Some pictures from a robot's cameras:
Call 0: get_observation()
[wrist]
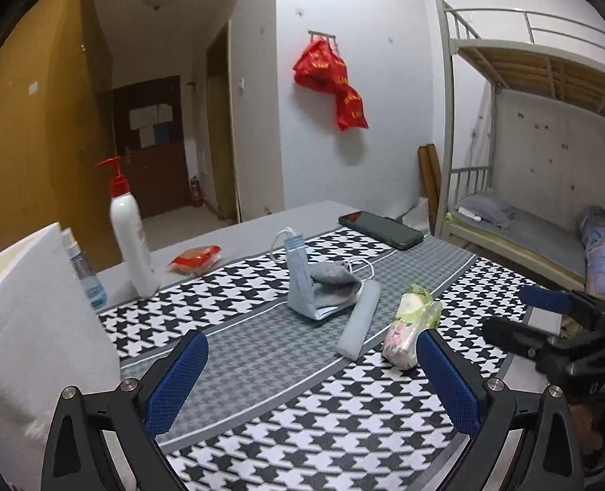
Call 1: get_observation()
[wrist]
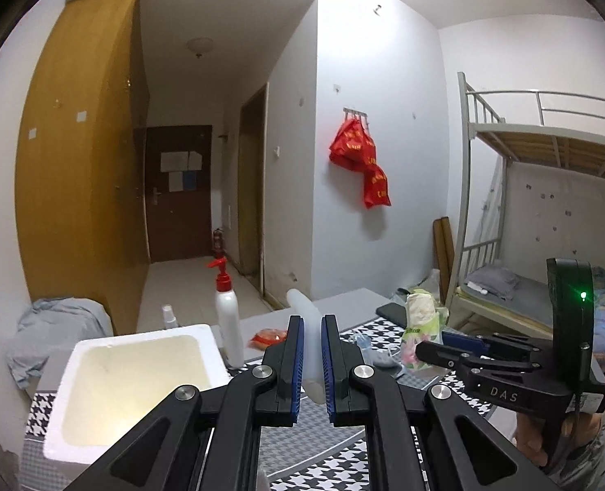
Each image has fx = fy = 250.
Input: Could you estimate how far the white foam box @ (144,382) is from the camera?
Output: Approximately 22.8 cm
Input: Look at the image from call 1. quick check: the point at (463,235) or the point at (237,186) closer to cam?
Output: The point at (463,235)
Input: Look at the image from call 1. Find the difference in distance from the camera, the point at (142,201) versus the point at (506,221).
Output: Approximately 135.1 cm
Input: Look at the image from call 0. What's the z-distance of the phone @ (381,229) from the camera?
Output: Approximately 44.9 cm
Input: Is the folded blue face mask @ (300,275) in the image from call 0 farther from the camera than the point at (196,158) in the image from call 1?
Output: No
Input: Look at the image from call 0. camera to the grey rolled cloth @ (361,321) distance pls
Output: Approximately 24.2 cm
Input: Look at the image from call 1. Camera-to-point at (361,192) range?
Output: Approximately 165.9 cm
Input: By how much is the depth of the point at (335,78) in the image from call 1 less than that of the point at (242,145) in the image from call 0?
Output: 38.9 cm
